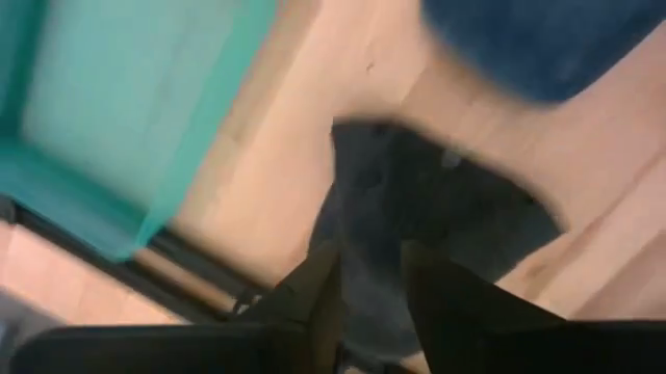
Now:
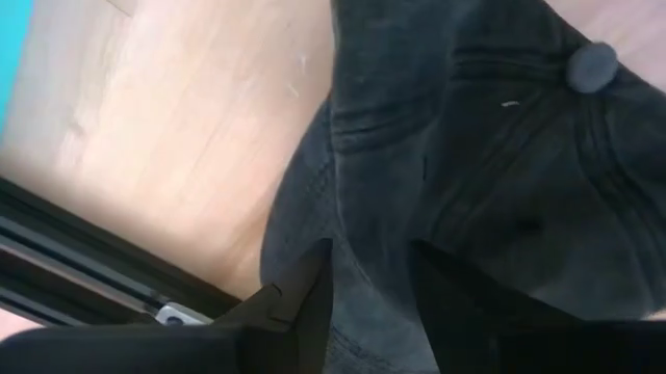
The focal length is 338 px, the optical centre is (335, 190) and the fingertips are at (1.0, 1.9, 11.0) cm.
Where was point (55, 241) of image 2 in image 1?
[194, 263]
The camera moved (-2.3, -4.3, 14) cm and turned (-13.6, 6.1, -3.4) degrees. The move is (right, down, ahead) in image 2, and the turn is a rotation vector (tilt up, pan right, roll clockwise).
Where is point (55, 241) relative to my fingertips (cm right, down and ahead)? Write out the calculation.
Same point in image 1: (194, 263)
Lens distortion: small
Without the rotation = (194, 263) rotated by (13.6, -6.1, 3.4) degrees = (151, 173)
Parallax in x = 151 - 55 = 96 px
Pixels from centre = 151 - 335 = -184 px
Depth = (focal length * move right - pixels from centre * move ahead) / parallax = (338 * (-2.3) - (-184) * 14) / 96 = (-777.4 - (-2576)) / 96 = 1798.6 / 96 = 18.7 cm
Right of the camera ≈ -15.7 cm
Down from the camera ≈ 2.9 cm
Offset = (right, down, depth) - fingertips = (-15.7, 2.9, 18.7) - (1.0, 1.9, 11.0) = (-16.7, 1.0, 7.7) cm
Between the fingers? no
